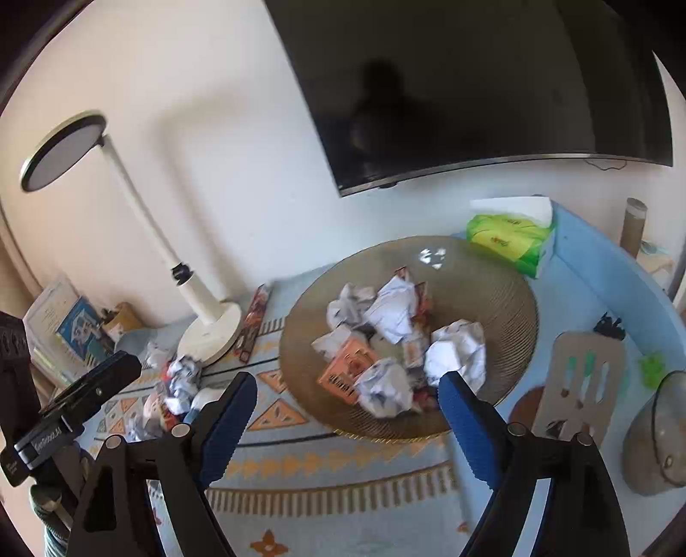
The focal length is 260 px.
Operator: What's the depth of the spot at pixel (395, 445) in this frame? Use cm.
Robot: Around 22.5 centimetres
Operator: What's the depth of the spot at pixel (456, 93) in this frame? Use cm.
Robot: Around 22.1 centimetres
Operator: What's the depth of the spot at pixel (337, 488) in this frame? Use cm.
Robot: Around 20.8 centimetres
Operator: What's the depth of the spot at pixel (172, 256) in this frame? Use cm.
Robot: Around 37.8 centimetres
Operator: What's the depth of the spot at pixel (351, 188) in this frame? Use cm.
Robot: Around 30.2 centimetres
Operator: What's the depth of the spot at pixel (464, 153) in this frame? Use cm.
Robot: Around 27.2 centimetres
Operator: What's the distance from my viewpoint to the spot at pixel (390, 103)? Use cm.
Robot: Around 23.5 centimetres
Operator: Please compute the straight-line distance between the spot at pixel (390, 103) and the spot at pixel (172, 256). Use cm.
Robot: Around 40.4 centimetres
